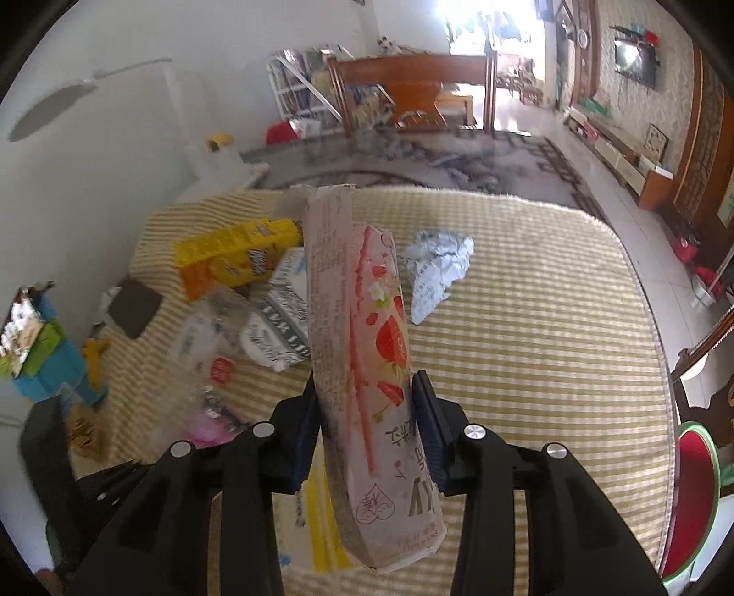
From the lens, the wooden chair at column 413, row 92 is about 0.537 m away.
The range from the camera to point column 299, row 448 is 0.073 m.
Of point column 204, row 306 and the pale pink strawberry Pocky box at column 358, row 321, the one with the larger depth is point column 204, row 306.
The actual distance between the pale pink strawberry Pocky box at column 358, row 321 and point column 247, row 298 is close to 0.242 m.
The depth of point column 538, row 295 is 0.243 m.
